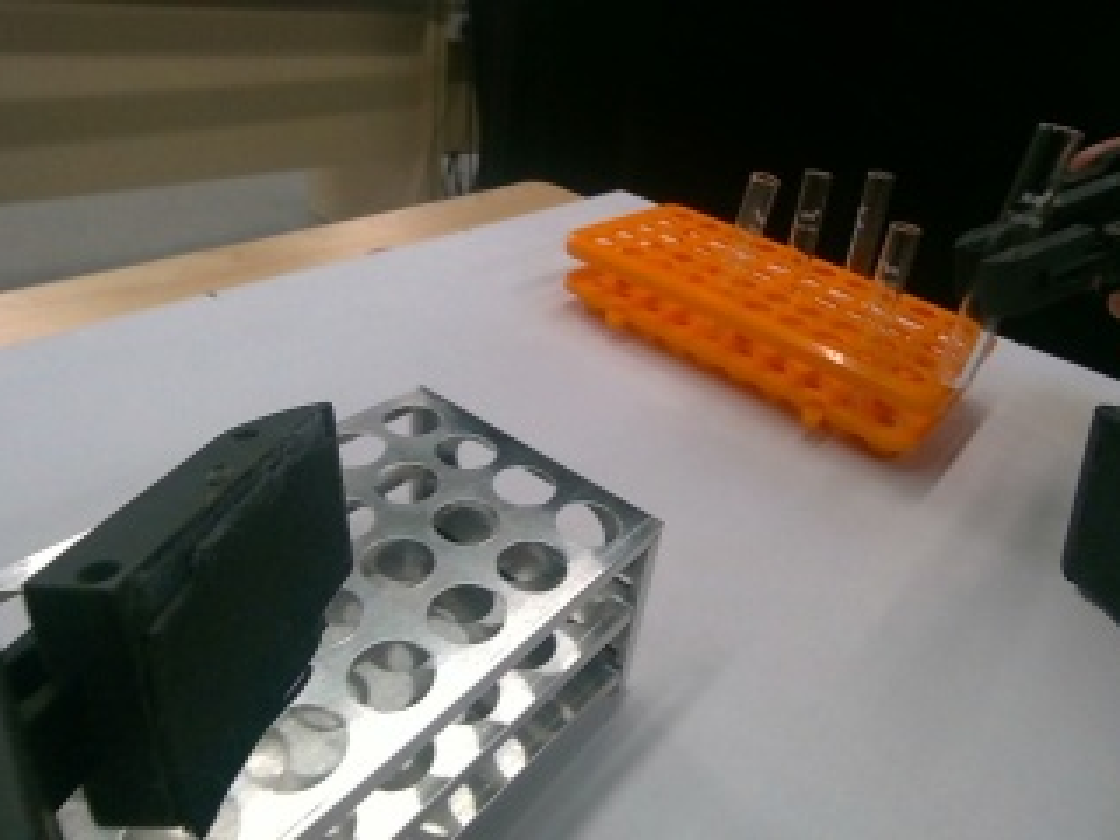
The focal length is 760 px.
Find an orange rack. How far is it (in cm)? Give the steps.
Position in the image: (757, 299)
Edge pixels: (567, 242), (952, 400)
Apparent size = sqrt((952 - 567)^2 + (400 - 242)^2) = 416 px
Physical size ≈ 24.0 cm
Distance = focal length * physical size / apparent size = 760 * 24.0 / 416 = 43.8 cm
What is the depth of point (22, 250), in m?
1.37
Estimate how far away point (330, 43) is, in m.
1.57
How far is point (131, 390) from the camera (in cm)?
35.4
